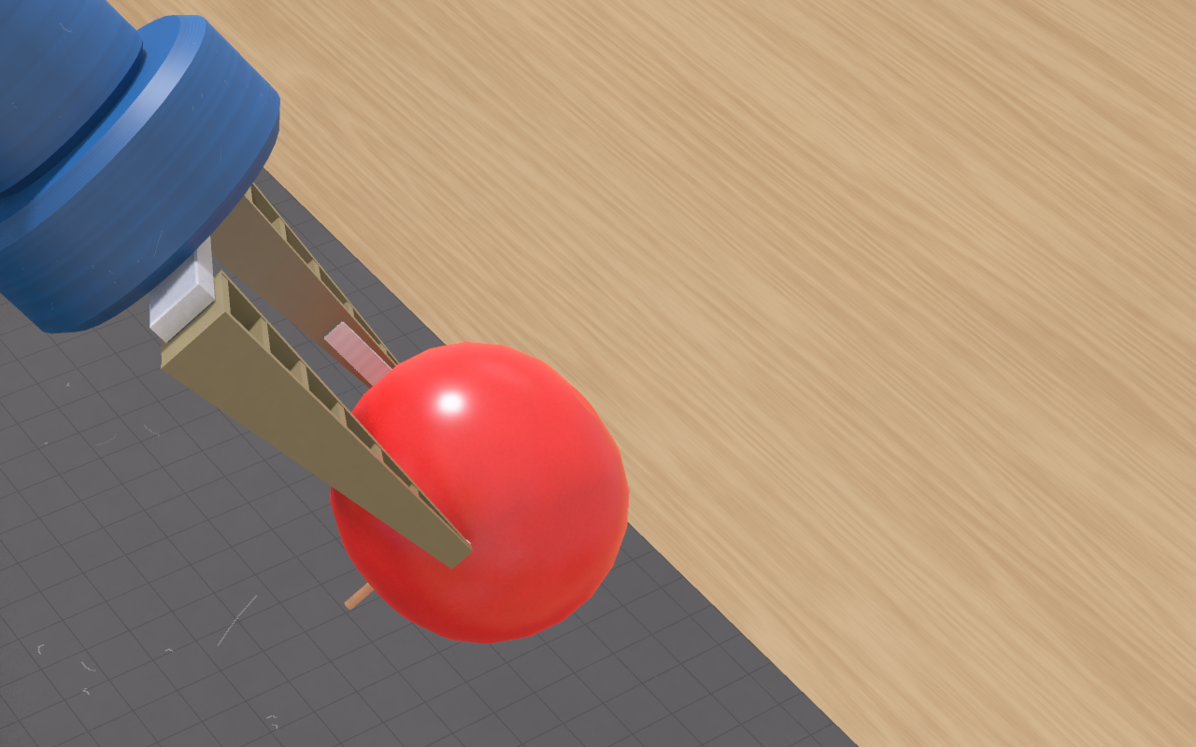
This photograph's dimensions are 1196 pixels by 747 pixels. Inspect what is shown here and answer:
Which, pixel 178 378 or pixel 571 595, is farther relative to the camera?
pixel 571 595

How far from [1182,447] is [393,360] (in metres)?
1.791

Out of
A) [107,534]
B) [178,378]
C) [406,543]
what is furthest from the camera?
[107,534]

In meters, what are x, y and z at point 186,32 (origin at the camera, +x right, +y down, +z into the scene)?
(-0.094, -0.078, 0.602)

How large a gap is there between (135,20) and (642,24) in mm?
547

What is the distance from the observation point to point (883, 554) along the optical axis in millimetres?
2260

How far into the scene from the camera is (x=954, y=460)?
92.82 inches

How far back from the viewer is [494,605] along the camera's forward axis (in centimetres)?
63.9

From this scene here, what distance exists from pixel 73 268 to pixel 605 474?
0.141 metres

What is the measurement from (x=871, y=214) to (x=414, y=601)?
2028 mm

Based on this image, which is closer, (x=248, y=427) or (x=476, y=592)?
(x=248, y=427)

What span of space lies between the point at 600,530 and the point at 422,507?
53mm

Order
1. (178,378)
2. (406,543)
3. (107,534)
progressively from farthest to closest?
(107,534) > (406,543) > (178,378)

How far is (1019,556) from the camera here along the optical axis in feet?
7.438

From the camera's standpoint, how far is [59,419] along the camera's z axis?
3.118 ft

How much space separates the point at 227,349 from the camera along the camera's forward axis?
22.53 inches

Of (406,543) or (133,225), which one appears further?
(406,543)

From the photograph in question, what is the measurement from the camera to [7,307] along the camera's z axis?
99.7cm

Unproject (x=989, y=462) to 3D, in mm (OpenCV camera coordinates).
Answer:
(351, 80, 2358)

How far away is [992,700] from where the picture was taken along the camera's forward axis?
84.11 inches

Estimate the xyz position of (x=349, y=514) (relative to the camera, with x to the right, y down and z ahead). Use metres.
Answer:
(-0.061, 0.034, 0.644)

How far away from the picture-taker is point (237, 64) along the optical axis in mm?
607

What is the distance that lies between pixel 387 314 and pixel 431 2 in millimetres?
1921
